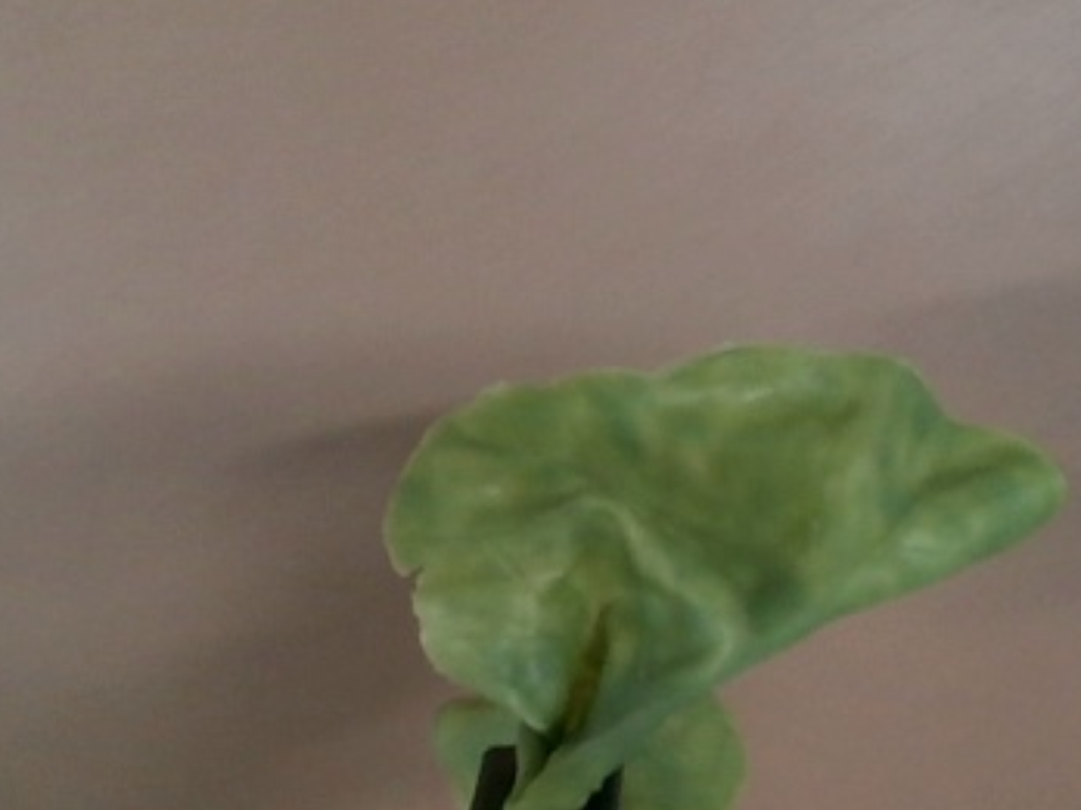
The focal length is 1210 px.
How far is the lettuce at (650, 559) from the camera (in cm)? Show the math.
Physical size: about 7.8 cm
Edges: (441, 758), (867, 354)
Apparent size = sqrt((867 - 441)^2 + (758 - 354)^2) = 587 px
Distance = focal length * physical size / apparent size = 1210 * 7.8 / 587 = 16.1 cm
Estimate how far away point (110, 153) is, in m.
0.30
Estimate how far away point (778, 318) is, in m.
0.30
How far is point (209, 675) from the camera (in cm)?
31.2
